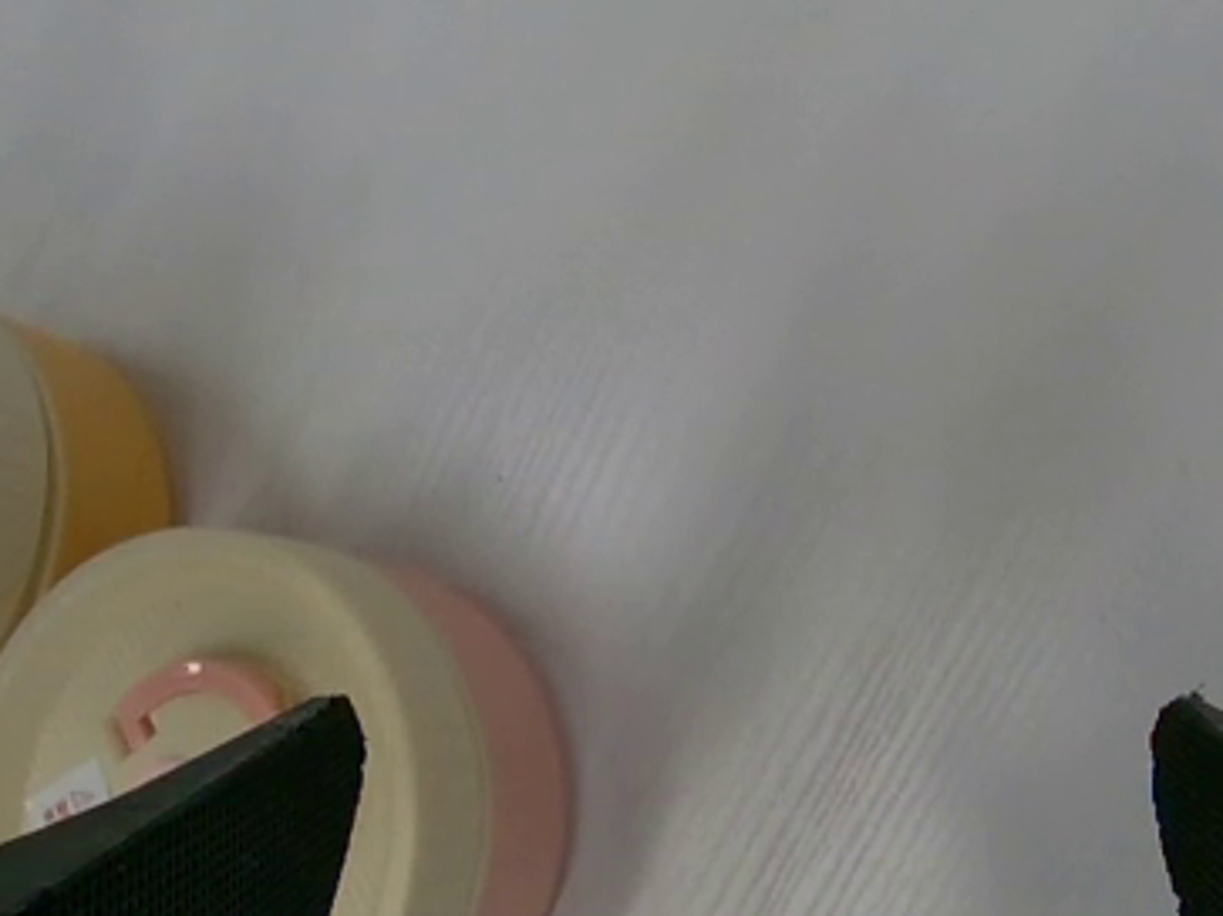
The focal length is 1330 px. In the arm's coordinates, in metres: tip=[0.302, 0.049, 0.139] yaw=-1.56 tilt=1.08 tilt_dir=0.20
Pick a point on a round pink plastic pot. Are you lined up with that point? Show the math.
Round pink plastic pot: pixel (210, 638)
Where the gripper would land if lowered vertically: (954, 751)
Offset right in the picture: about -0.137 m
Offset up in the picture: about 0.020 m
Picture right, in the arm's axes = (cos(yaw), sin(yaw)) = (cos(-1.56), sin(-1.56)) = (0.011, -1.000)
Picture up, in the arm's axes = (-sin(yaw), cos(yaw)) = (1.000, 0.011)
Move = offset right * picture right + offset up * picture up = -0.137 * (0.011, -1.000) + 0.020 * (1.000, 0.011) = (0.018, 0.137) m
New position = tip + move = (0.302, 0.049) + (0.018, 0.137) = (0.320, 0.186) m
Distance to move = sqrt(0.018^2 + 0.137^2) = 0.138 m
Lined up (within 0.02 m)? 0.138 >= 0.02, so no
